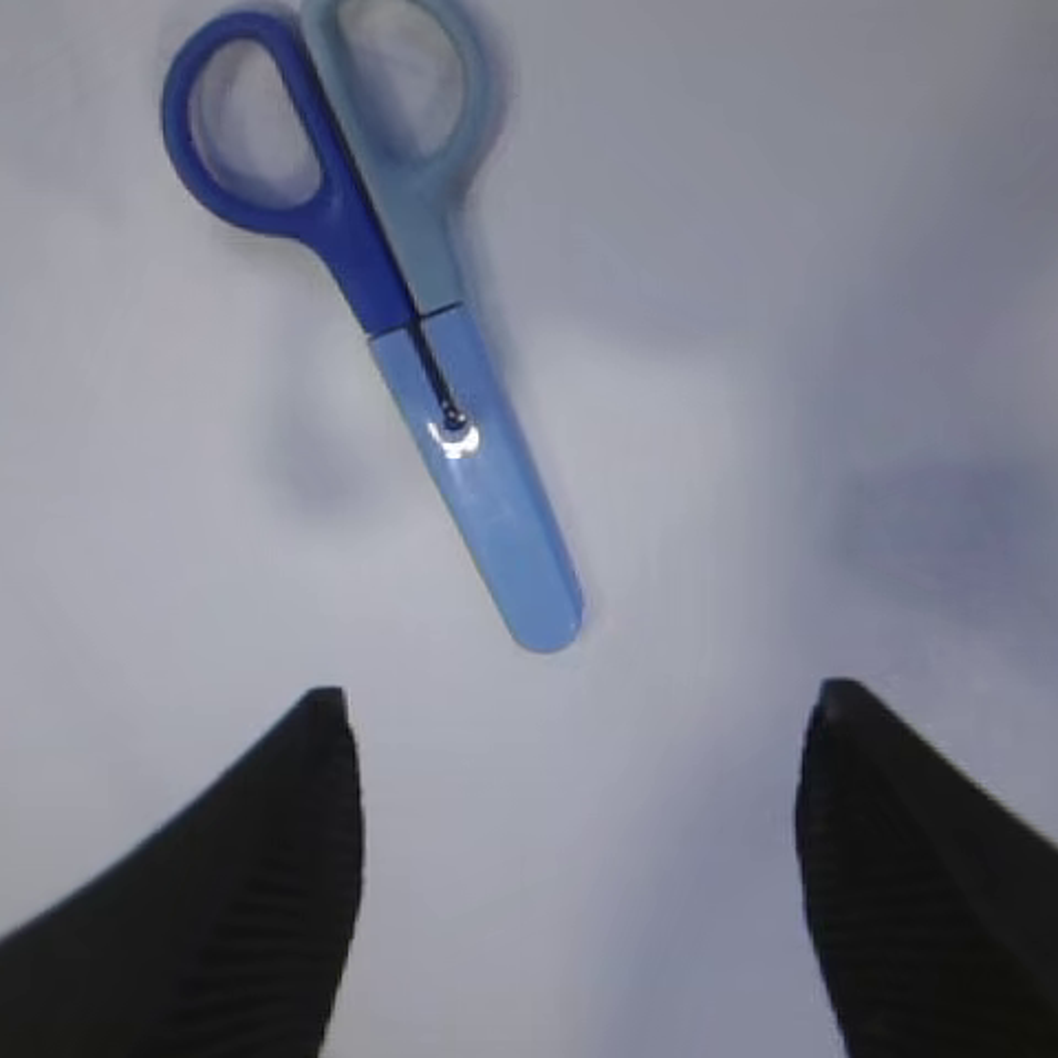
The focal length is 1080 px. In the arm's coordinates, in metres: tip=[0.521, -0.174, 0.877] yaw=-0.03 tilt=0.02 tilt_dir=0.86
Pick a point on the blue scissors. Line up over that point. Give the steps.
Blue scissors: at (373, 219)
Where the gripper would land: (563, 444)
Gap right in the image: about -0.031 m
Gap up in the image: about 0.040 m
Image right, in the arm's axes = (cos(yaw), sin(yaw)) = (cos(-0.03), sin(-0.03)) = (1.000, -0.030)
Image up, in the arm's axes = (-sin(yaw), cos(yaw)) = (0.030, 1.000)
Move = gap right * image right + gap up * image up = -0.031 * (1.000, -0.030) + 0.040 * (0.030, 1.000) = (-0.030, 0.041) m
Target = tip + move = (0.521, -0.174) + (-0.030, 0.041) = (0.491, -0.133) m
Length of the move = sqrt((-0.030)^2 + 0.041^2) = 0.051 m
Lined up before moving (within 0.02 m)? 0.051 >= 0.02, so no
